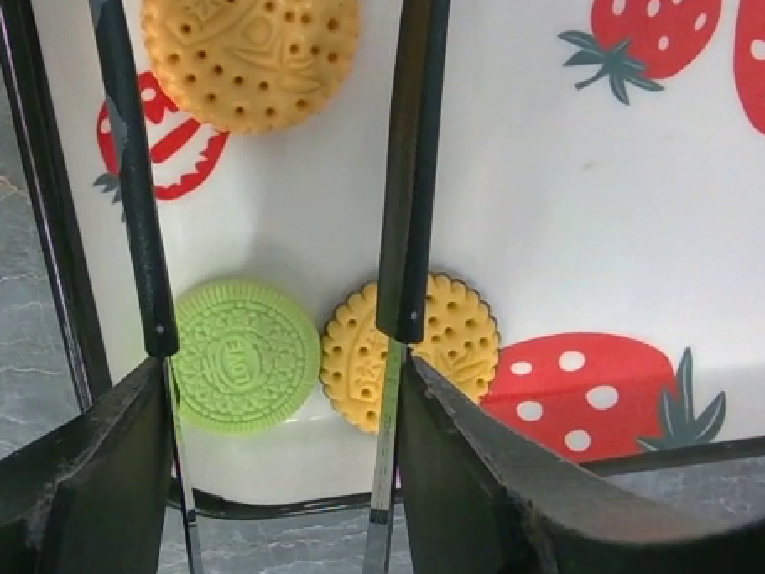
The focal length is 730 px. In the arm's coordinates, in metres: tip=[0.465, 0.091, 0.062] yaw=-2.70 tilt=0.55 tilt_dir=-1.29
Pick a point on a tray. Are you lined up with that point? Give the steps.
Tray: at (749, 304)
Spot straight below the gripper: (272, 304)
Gap right in the picture ≈ 0.137 m
Gap up in the picture ≈ -0.007 m
Picture right, in the arm's axes = (cos(yaw), sin(yaw)) = (cos(-2.70), sin(-2.70)) = (-0.904, -0.427)
Picture up, in the arm's axes = (-sin(yaw), cos(yaw)) = (0.427, -0.904)
Move = gap right * picture right + gap up * picture up = 0.137 * (-0.904, -0.427) + (-0.007) * (0.427, -0.904) = (-0.127, -0.052) m
Goal = tip + move = (0.465, 0.091) + (-0.127, -0.052) = (0.338, 0.039) m
Distance to move = sqrt((-0.127)^2 + (-0.052)^2) = 0.137 m
Lined up (within 0.02 m)? 0.137 >= 0.02, so no
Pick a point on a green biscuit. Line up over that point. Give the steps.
Green biscuit: at (250, 344)
Spot straight below the gripper: (272, 304)
Gap right in the picture ≈ -0.005 m
Gap up in the picture ≈ -0.011 m
Picture right, in the arm's axes = (cos(yaw), sin(yaw)) = (cos(-2.70), sin(-2.70)) = (-0.904, -0.427)
Picture up, in the arm's axes = (-sin(yaw), cos(yaw)) = (0.427, -0.904)
Move = gap right * picture right + gap up * picture up = -0.005 * (-0.904, -0.427) + (-0.011) * (0.427, -0.904) = (0.000, 0.012) m
Goal = tip + move = (0.465, 0.091) + (0.000, 0.012) = (0.465, 0.103) m
Distance to move = sqrt(0.000^2 + 0.012^2) = 0.012 m
Lined up before moving (within 0.02 m)? 0.012 < 0.02, so yes
